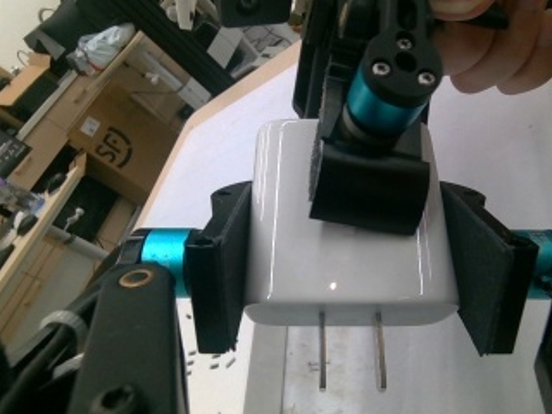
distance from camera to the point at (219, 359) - 228 millimeters
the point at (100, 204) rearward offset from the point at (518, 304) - 2510 millimeters
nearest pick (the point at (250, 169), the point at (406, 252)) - the point at (406, 252)
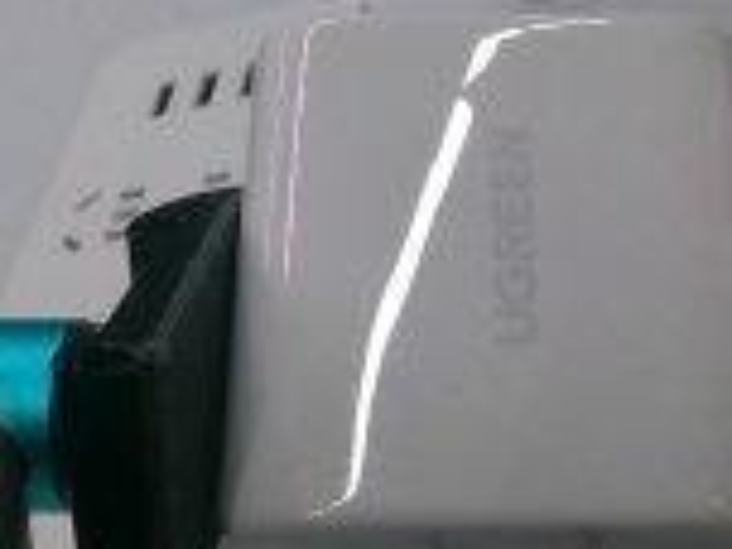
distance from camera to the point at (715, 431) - 77 millimeters
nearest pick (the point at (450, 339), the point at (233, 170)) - the point at (450, 339)
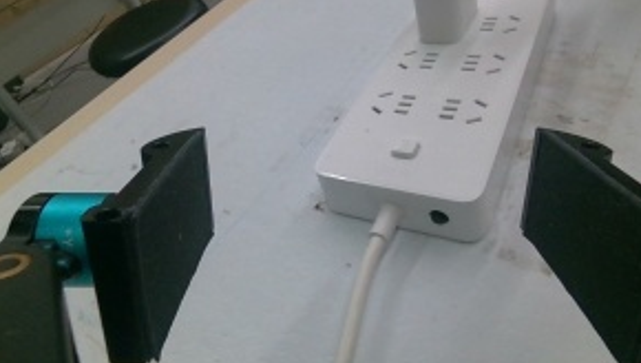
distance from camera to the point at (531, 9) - 294 millimeters
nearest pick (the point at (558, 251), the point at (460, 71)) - the point at (558, 251)
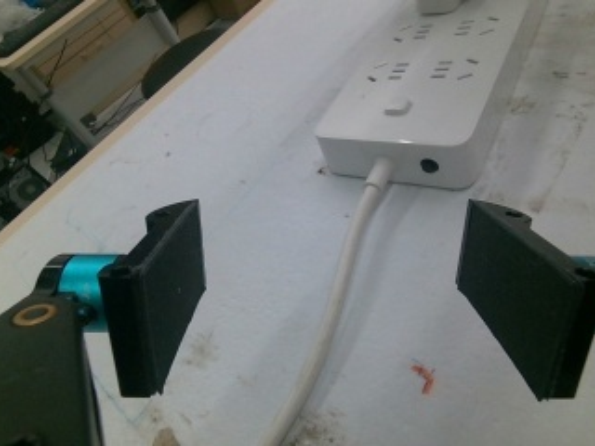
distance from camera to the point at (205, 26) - 2535 millimeters
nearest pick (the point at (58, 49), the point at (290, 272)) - the point at (290, 272)
